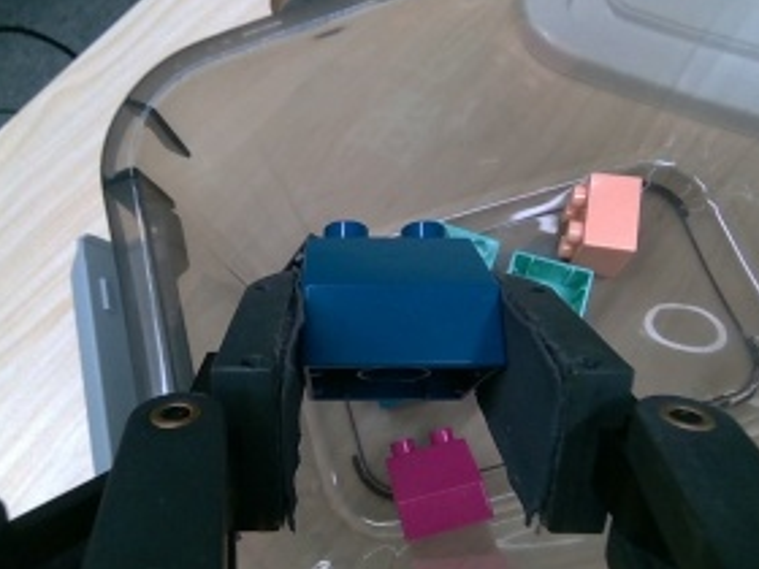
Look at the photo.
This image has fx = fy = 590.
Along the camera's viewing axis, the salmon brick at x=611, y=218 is 23.0 cm out.
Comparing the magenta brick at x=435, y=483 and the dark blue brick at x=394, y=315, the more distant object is the magenta brick.
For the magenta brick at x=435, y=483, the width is 3.1 cm.
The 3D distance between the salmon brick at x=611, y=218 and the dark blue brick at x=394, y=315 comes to 16.7 cm.
